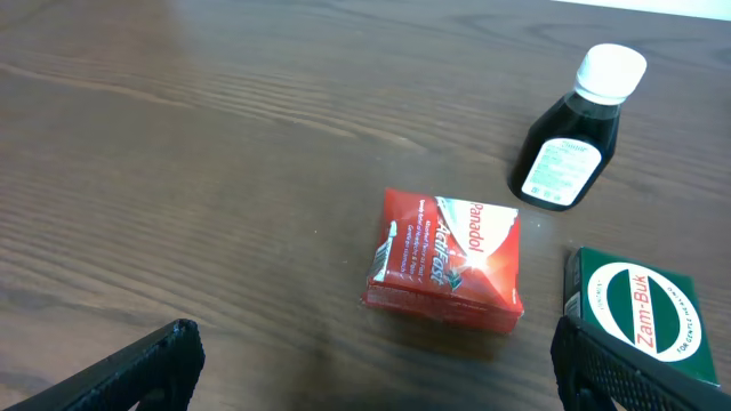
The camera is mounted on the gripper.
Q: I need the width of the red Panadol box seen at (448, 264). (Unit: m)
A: Roughly 0.079 meters.
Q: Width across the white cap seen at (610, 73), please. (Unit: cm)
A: Around 3.0 centimeters across.
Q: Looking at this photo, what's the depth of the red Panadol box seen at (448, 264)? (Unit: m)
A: That's 0.204 meters.
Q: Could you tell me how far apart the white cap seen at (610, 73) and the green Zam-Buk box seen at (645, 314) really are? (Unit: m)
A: Looks like 0.130 meters.
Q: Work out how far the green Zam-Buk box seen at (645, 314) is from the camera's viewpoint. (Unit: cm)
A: The depth is 19.5 centimeters.
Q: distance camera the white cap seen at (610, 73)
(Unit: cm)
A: 19.7 centimeters.
